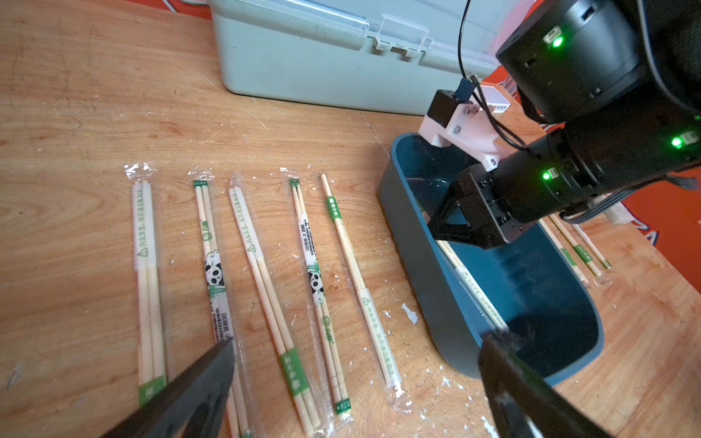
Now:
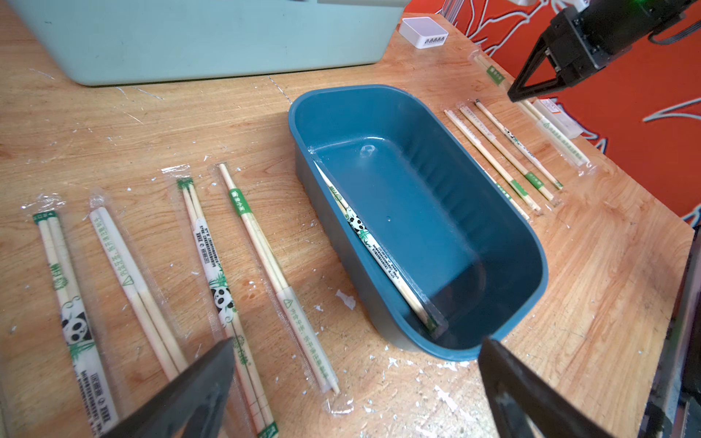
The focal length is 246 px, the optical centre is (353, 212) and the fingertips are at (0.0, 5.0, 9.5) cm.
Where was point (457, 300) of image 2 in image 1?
[513, 338]
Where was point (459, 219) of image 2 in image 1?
[513, 270]
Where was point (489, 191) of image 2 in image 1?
[548, 251]
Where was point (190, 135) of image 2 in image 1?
[299, 146]
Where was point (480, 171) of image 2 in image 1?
[543, 230]
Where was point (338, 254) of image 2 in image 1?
[407, 272]
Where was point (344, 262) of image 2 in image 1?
[412, 280]
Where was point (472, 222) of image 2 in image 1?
[527, 275]
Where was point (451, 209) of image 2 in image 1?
[507, 259]
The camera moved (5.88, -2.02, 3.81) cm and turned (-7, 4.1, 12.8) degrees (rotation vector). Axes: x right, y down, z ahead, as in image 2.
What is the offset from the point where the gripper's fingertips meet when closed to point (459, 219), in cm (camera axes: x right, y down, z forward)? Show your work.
Same point in image 1: (513, 270)
Lens distortion: small
Corrected for the turn = (513, 270) rotated by (7, -4.1, -12.8) degrees = (492, 205)
Parallax in x = 492 − 459 = 33 px
Pixels from centre = 492 − 353 = 139 px
Depth = (focal length × move right − pixels from centre × move ahead) ÷ parallax = (246 × 5.88 − 139 × 3.81) ÷ 33 = (1446.48 − 529.59) ÷ 33 = 916.89 ÷ 33 = 27.8 cm
Right of the camera = (x − centre x) × depth ÷ focal length = (459 − 353) × 27.8 ÷ 246 = 12.0 cm
Down from the camera = (y − centre y) × depth ÷ focal length = (219 − 212) × 27.8 ÷ 246 = 0.8 cm
From the fingertips = (right, down, depth) − fingertips = (12.0, 0.8, 27.8) − (0.0, 5.0, 9.5) = (12.0, -4.2, 18.3) cm
Between the fingers? no
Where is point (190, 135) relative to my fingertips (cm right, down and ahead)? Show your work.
Same point in image 1: (299, 146)
Lens distortion: small
Corrected for the turn = (299, 146) rotated by (7, -4.1, -12.8) degrees = (260, 128)
Parallax in x = 260 − 190 = 70 px
Pixels from centre = 260 − 353 = -93 px
Depth = (focal length × move right − pixels from centre × move ahead) ÷ parallax = (246 × 5.88 − (-93) × 3.81) ÷ 70 = (1446.48 − (-354.33)) ÷ 70 = 1800.81 ÷ 70 = 25.7 cm
Right of the camera ≈ -17.2 cm
Down from the camera ≈ -7.5 cm
From the fingertips = (right, down, depth) − fingertips = (-17.2, -7.5, 25.7) − (0.0, 5.0, 9.5) = (-17.2, -12.5, 16.2) cm
Between the fingers? no
